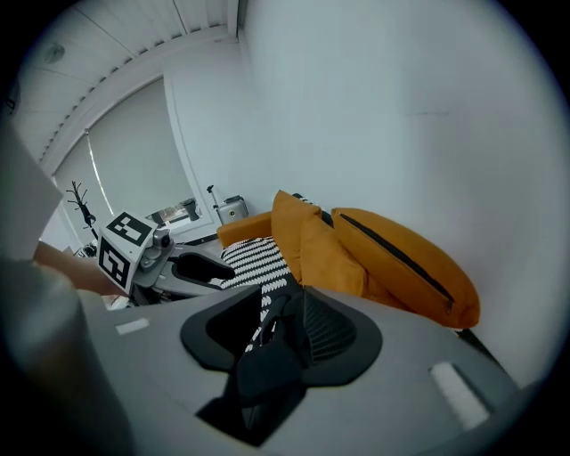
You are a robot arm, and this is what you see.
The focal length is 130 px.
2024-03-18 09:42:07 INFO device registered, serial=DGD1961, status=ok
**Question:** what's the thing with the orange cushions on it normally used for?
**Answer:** sitting or lounging on

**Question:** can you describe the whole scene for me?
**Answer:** it's a fisheye view of a pale room with plain walls and a big window with a light covering on the left. orange cushions and a black and white patterned fabric are on a seat against the wall. a gripper fills the foreground, and another device with black and white square markers is off to the left.

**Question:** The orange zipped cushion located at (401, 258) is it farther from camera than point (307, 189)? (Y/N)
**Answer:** N.

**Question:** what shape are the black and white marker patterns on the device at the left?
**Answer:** square

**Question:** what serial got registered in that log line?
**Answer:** the serial that got registered is DGD1961.

